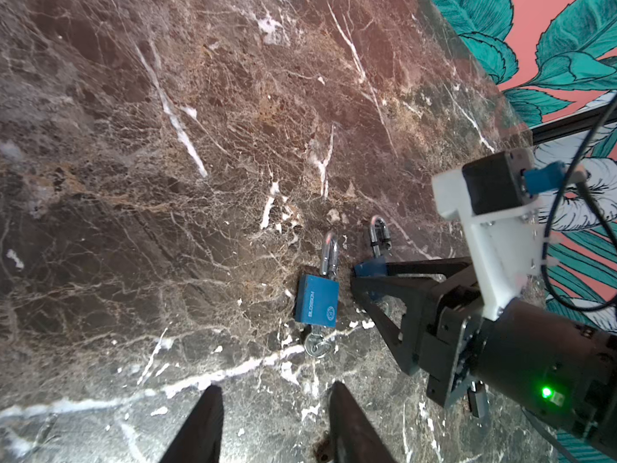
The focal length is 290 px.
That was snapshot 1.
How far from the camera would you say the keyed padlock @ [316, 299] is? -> About 8.9 inches.
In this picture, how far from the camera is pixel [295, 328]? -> About 8.9 inches.
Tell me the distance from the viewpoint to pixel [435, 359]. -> About 7.8 inches.
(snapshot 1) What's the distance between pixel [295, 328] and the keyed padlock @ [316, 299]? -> About 1.1 inches.
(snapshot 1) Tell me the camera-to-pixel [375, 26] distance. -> About 14.0 inches.
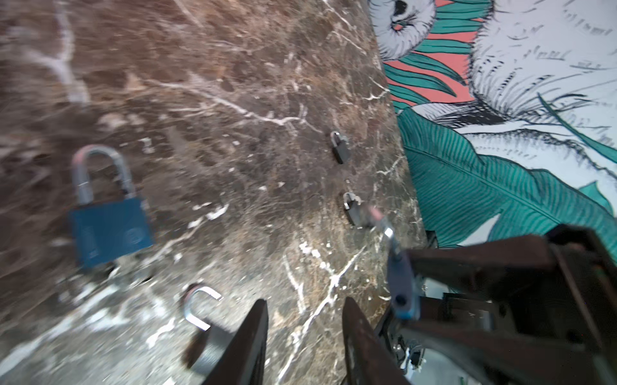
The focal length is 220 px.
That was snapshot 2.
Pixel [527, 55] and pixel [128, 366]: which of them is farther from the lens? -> Pixel [527, 55].
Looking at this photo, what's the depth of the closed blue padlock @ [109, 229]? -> About 5.5 inches.
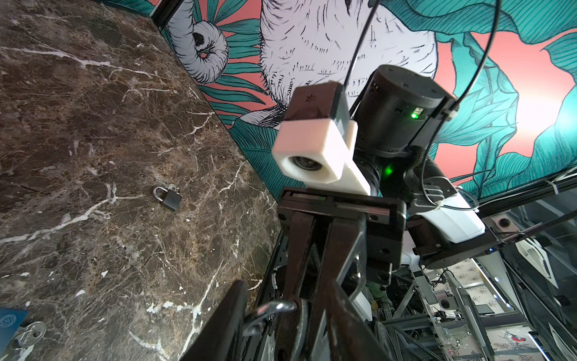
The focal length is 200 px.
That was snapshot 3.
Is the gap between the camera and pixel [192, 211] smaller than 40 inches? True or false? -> True.
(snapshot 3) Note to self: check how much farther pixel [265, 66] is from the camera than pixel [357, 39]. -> About 3.4 inches.
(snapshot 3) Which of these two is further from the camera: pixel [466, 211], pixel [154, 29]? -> Pixel [154, 29].
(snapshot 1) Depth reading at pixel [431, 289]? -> About 8.2 inches.
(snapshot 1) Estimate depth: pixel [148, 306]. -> About 6.2 inches.
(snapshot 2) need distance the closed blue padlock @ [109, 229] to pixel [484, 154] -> About 28.4 inches.
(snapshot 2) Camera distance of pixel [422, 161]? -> About 25.3 inches.
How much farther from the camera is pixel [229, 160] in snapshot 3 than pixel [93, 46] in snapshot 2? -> 17.5 inches.
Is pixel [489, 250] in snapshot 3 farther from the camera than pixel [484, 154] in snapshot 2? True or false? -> False.
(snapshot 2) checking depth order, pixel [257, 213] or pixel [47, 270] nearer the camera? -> Pixel [47, 270].
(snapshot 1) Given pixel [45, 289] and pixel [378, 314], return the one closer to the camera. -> Pixel [45, 289].
